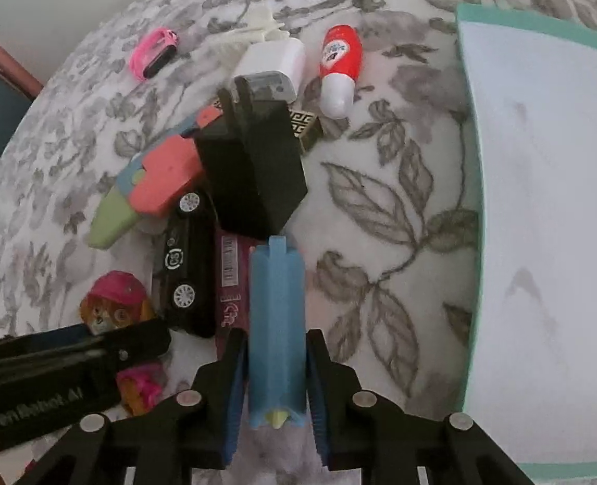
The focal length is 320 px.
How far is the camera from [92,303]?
132mm

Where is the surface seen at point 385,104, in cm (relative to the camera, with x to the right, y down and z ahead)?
(5.0, -7.8, 16.6)

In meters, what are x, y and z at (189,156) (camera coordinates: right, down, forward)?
(-0.054, -0.044, 0.151)

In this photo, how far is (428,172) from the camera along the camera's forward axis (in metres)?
0.143

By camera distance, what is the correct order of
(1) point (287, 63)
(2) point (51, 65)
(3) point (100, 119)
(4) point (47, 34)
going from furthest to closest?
(2) point (51, 65), (4) point (47, 34), (3) point (100, 119), (1) point (287, 63)

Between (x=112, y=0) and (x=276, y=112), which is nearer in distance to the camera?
(x=276, y=112)

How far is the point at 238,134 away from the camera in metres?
0.120

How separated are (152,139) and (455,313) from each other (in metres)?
0.237

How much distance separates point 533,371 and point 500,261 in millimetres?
47

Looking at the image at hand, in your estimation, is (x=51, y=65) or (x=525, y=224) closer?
(x=525, y=224)

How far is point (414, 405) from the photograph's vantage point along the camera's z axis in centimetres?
10.9

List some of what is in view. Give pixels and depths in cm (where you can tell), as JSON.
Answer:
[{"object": "teal tray", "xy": [579, 251]}, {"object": "blue block", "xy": [275, 319], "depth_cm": 10.6}]

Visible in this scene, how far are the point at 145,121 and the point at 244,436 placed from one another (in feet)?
0.828

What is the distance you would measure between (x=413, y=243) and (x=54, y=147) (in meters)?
0.430

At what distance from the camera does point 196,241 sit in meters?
0.137

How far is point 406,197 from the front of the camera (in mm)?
143

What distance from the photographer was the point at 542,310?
10.1 cm

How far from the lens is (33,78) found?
3.285ft
